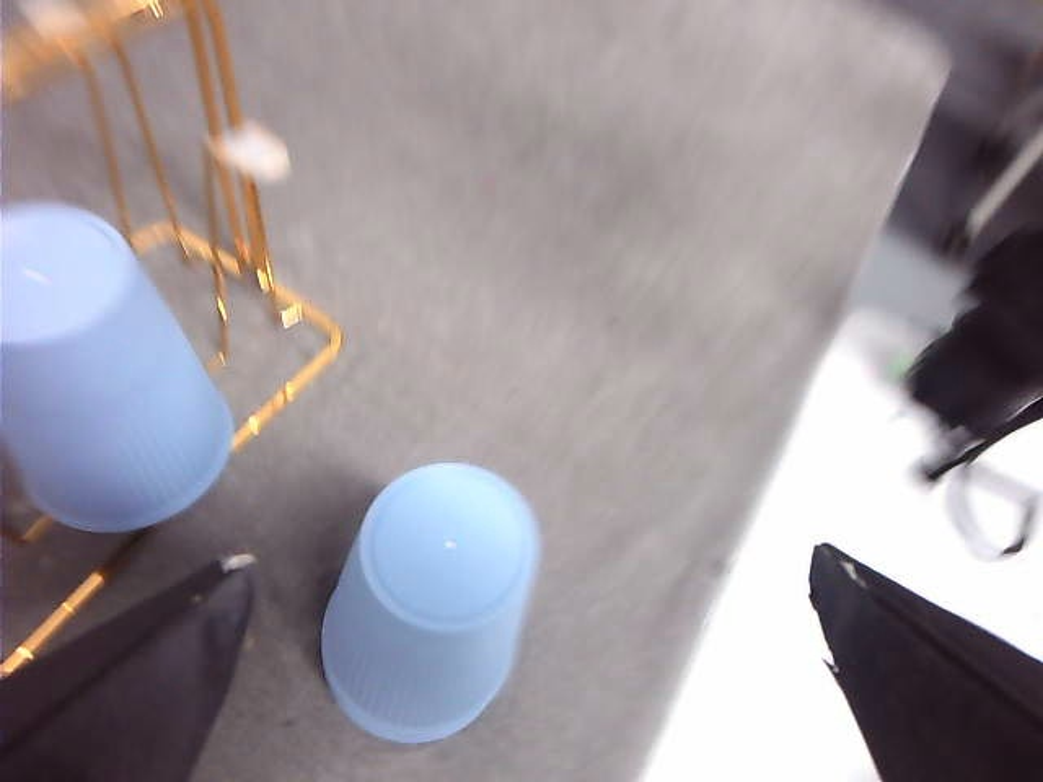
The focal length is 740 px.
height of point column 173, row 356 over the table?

It's 4.4 inches up.

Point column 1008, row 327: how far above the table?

Its height is 2.9 inches.

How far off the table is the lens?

It's 13.8 inches up.

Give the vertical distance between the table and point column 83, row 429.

Its height is 4.3 inches.

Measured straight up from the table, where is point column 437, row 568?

It's 5.1 inches up.

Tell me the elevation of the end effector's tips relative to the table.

The tips are 9.2 inches up.

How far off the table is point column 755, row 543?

It's 0.0 inches up.

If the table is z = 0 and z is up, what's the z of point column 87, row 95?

It's 0.0 inches up.

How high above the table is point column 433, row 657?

It's 4.0 inches up.

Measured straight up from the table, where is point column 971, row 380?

Its height is 1.5 inches.

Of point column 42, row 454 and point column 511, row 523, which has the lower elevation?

It's point column 42, row 454.

